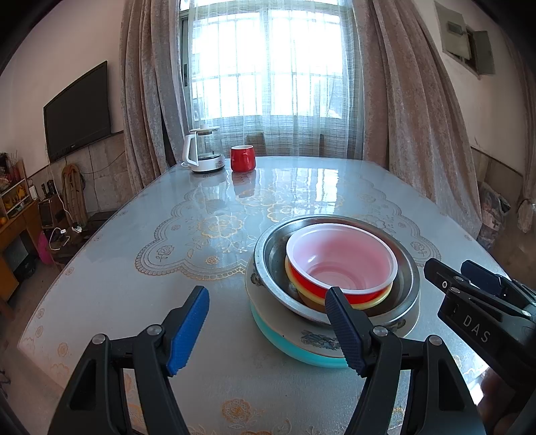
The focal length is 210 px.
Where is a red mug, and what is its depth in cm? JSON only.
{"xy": [243, 154], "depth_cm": 65.1}
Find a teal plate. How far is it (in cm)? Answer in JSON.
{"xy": [302, 357], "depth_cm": 16.2}
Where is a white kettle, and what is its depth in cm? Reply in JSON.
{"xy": [207, 162], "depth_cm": 68.6}
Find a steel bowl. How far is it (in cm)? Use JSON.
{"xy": [270, 248], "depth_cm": 21.3}
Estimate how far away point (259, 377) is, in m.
0.161
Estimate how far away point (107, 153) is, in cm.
112.1
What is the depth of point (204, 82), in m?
0.967
